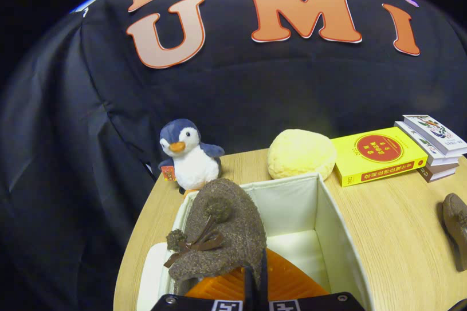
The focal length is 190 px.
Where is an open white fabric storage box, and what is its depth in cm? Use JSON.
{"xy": [332, 229], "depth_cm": 20.8}
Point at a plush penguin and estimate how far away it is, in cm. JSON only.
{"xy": [188, 156], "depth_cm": 42.3}
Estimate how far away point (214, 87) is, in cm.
54.9
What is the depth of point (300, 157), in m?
0.380
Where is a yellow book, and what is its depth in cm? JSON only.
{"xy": [378, 156], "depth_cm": 41.4}
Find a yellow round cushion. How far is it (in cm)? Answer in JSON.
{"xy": [301, 153], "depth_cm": 38.2}
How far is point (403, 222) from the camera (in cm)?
30.2
